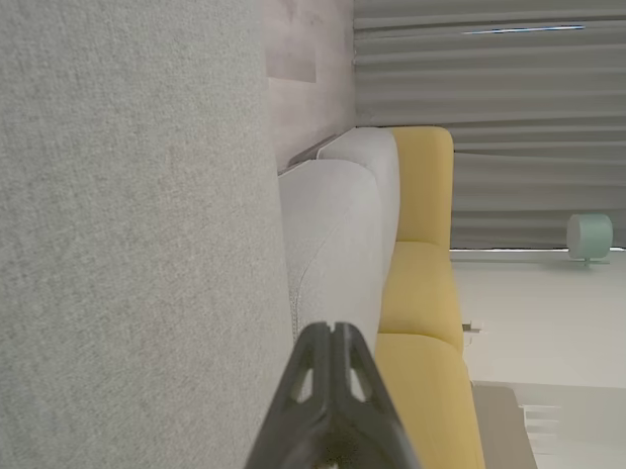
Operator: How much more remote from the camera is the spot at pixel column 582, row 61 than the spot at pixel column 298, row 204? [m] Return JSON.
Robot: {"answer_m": 2.38}
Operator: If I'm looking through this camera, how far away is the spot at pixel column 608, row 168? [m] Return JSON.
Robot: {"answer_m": 3.46}
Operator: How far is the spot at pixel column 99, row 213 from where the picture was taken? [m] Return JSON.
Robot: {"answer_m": 0.17}
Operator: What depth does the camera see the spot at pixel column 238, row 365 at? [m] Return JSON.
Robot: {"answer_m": 0.28}
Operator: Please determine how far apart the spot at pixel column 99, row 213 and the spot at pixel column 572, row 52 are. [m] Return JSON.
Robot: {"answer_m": 3.85}
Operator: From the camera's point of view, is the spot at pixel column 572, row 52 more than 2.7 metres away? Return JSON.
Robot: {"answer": true}
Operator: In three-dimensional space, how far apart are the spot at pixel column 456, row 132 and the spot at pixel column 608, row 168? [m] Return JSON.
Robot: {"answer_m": 1.08}
